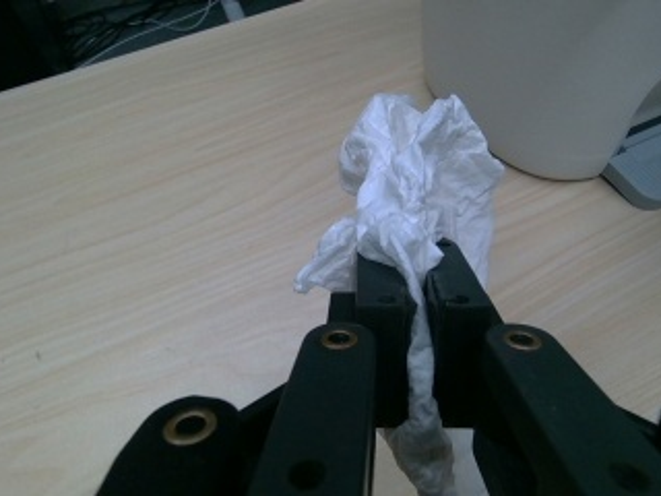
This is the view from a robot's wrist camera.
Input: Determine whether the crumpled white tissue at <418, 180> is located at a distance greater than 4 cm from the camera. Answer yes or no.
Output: Yes
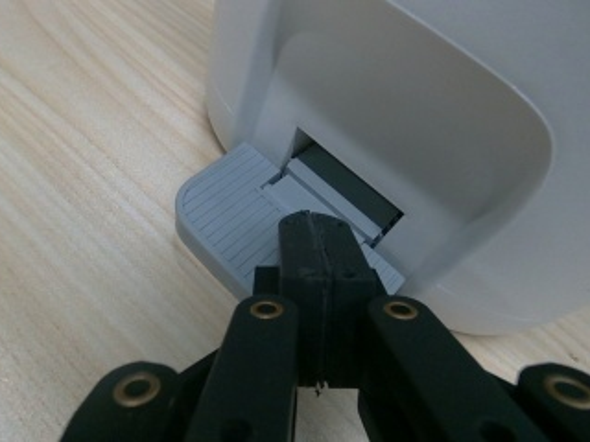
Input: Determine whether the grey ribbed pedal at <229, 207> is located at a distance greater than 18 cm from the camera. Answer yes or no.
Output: No
